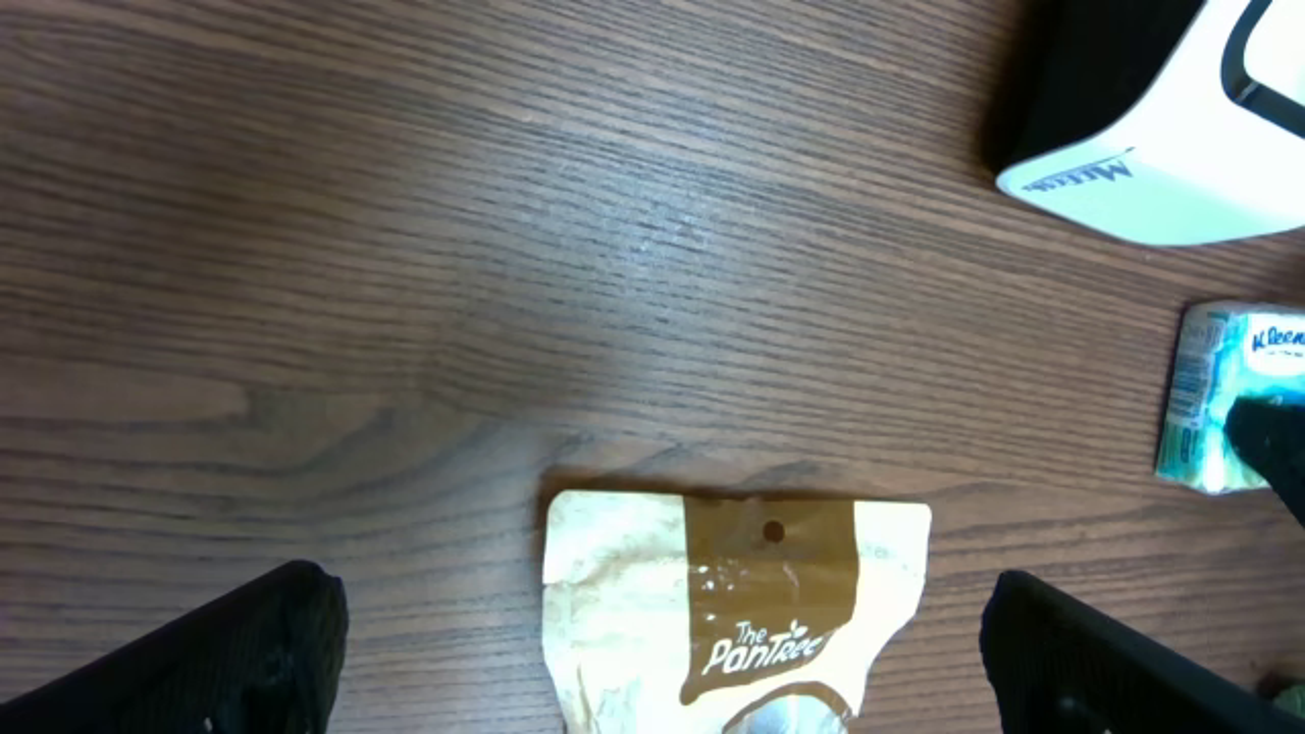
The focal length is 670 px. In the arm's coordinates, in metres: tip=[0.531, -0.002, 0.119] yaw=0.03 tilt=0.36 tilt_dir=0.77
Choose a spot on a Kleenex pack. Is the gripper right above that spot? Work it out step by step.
Kleenex pack: at (1238, 359)
Spot straight below the gripper: (548, 395)
Offset right in the image ≈ 0.267 m
Offset up in the image ≈ 0.004 m
Image right, in the arm's axes = (cos(yaw), sin(yaw)) = (cos(0.03), sin(0.03)) = (1.000, 0.030)
Image up, in the arm's axes = (-sin(yaw), cos(yaw)) = (-0.030, 1.000)
Move = offset right × image right + offset up × image up = 0.267 × (1.000, 0.030) + 0.004 × (-0.030, 1.000) = (0.267, 0.012) m
Target = tip + move = (0.531, -0.002) + (0.267, 0.012) = (0.798, 0.010) m
Length of the move = √(0.267² + 0.012²) = 0.267 m
Lined up (within 0.02 m)? 0.267 ≥ 0.02, so no
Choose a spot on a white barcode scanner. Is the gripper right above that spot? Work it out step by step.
White barcode scanner: at (1157, 141)
Spot straight below the gripper: (548, 395)
Offset right in the image ≈ 0.156 m
Offset up in the image ≈ 0.076 m
Image right, in the arm's axes = (cos(yaw), sin(yaw)) = (cos(0.03), sin(0.03)) = (1.000, 0.030)
Image up, in the arm's axes = (-sin(yaw), cos(yaw)) = (-0.030, 1.000)
Move = offset right × image right + offset up × image up = 0.156 × (1.000, 0.030) + 0.076 × (-0.030, 1.000) = (0.154, 0.081) m
Target = tip + move = (0.531, -0.002) + (0.154, 0.081) = (0.685, 0.079) m
Length of the move = √(0.154² + 0.081²) = 0.174 m
Lined up (within 0.02 m)? 0.174 ≥ 0.02, so no
